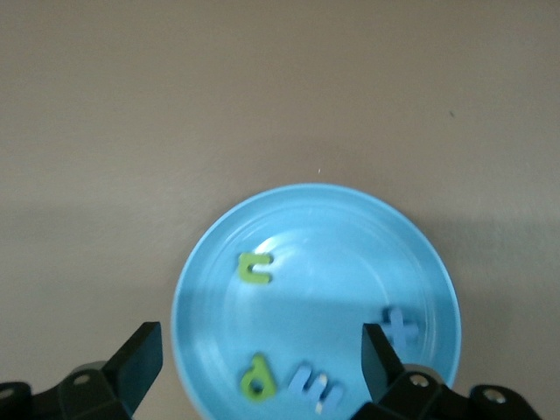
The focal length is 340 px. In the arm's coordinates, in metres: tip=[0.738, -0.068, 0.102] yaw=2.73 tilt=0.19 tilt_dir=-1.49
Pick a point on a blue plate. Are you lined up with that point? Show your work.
Blue plate: pixel (353, 262)
Spot straight below the gripper: (281, 304)
Gap right in the picture ≈ 0.055 m
Gap up in the picture ≈ 0.032 m
Picture right, in the arm's axes = (cos(yaw), sin(yaw)) = (cos(2.73), sin(2.73)) = (-0.916, 0.400)
Picture up, in the arm's axes = (-sin(yaw), cos(yaw)) = (-0.400, -0.916)
Move = gap right · picture right + gap up · picture up = 0.055 · (-0.916, 0.400) + 0.032 · (-0.400, -0.916) = (-0.063, -0.007) m
Goal = tip + move = (0.738, -0.068) + (-0.063, -0.007) = (0.675, -0.075) m
Length of the move = √((-0.063)² + (-0.007)²) = 0.063 m
Lined up (within 0.02 m)? 0.063 ≥ 0.02, so no
